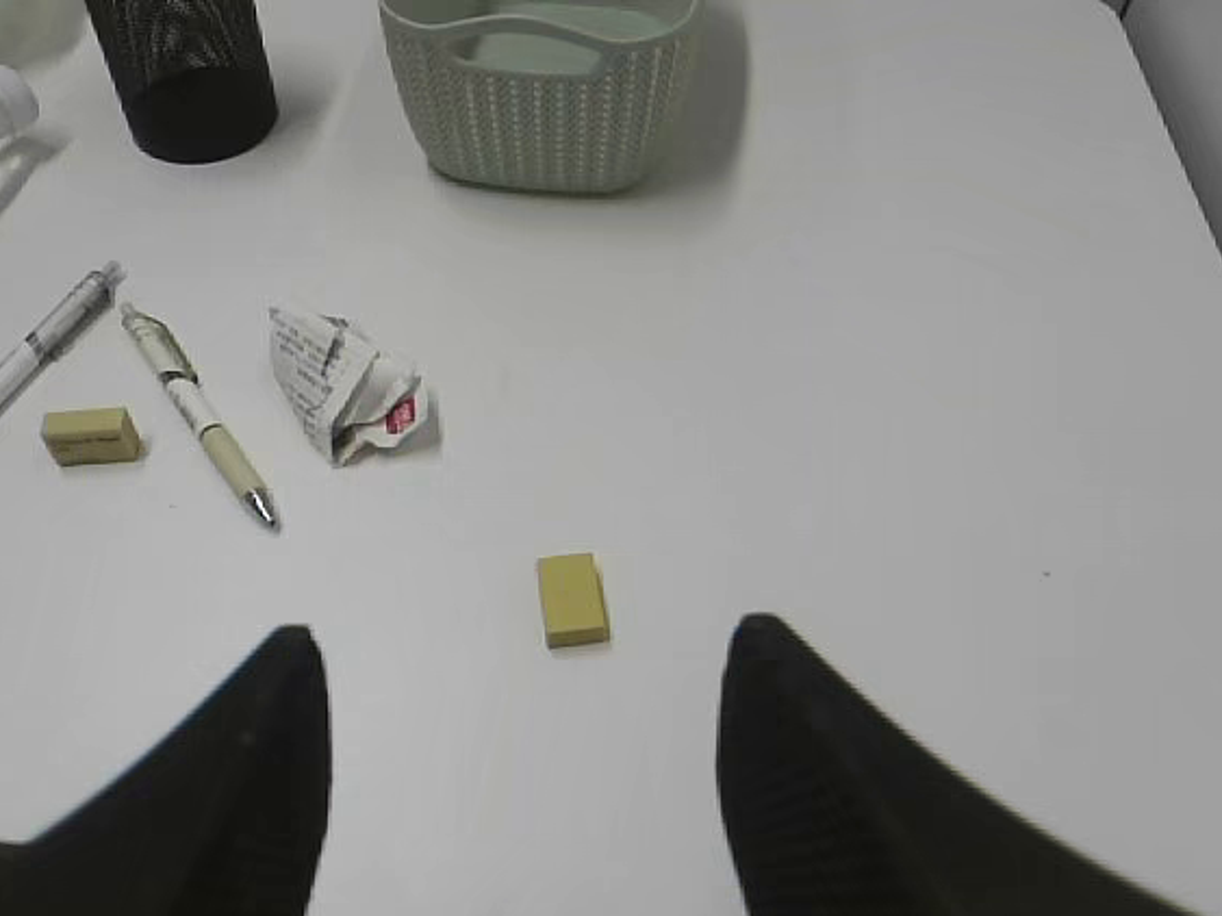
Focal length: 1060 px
(1) To place the silver pen near [92, 294] at the basket near [530, 96], which direction across the image would it travel, left or right?
Solution: Right.
(2) which direction does the yellow eraser near [569, 580] need to be dragged to reach the silver pen near [92, 294], right or left?
Solution: Left.
(3) On screen, must the silver pen near [92, 294] move down or up to reach the yellow eraser near [569, 580]?
Solution: Down.
